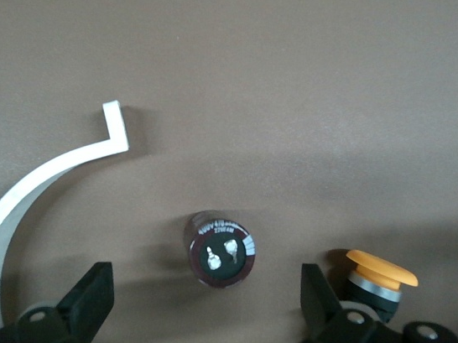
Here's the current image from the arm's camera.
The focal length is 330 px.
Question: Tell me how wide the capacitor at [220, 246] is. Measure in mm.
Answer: 29

